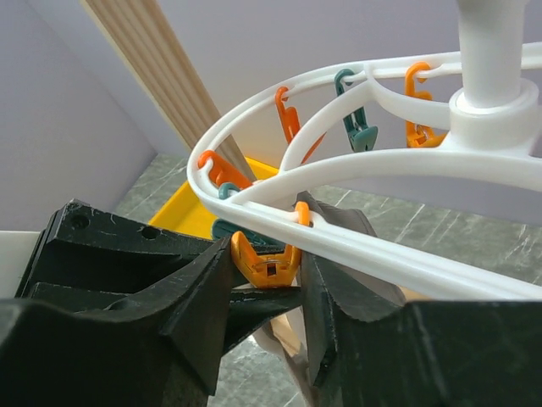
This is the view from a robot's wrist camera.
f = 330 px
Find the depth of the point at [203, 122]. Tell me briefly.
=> 32.3 centimeters or so.
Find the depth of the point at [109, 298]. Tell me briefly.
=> 15.1 centimeters or so.
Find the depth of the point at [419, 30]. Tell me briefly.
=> 39.8 centimeters or so.
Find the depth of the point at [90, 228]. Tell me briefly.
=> 16.0 centimeters or so.
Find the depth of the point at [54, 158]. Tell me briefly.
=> 80.7 centimeters or so.
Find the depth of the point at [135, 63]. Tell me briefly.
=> 26.0 centimeters or so.
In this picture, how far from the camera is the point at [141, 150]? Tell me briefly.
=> I'd say 100.3 centimeters.
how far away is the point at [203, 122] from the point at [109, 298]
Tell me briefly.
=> ~21.1 centimeters
